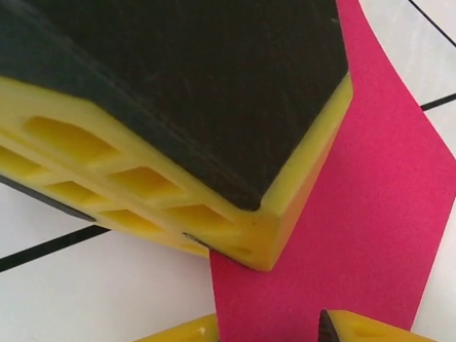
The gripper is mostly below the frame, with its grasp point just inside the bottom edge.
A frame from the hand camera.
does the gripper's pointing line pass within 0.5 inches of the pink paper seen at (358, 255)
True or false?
False
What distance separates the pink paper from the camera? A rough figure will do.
Somewhere near 5 inches.
